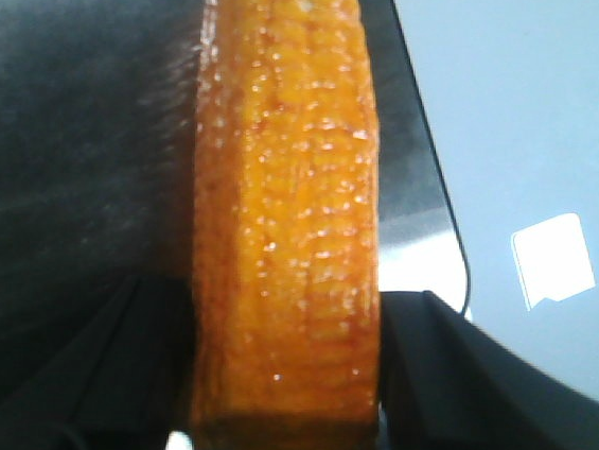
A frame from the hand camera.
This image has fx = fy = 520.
### How much distance separates the camera from the spot at pixel <56, 218>?
about 118mm

### quick q: the spot at pixel <389, 133> under 300mm from the cam?
yes

### the depth at the spot at pixel <481, 163>?
about 219mm

### quick check: the spot at pixel <455, 252> or the spot at pixel <63, 186> closer to cam?
the spot at pixel <63, 186>

### Given the spot at pixel <410, 127> and the spot at pixel <30, 55>, return the one closer to the camera.
the spot at pixel <30, 55>

### how far the spot at pixel <410, 127> from the spot at pixel <389, 133>
about 8mm

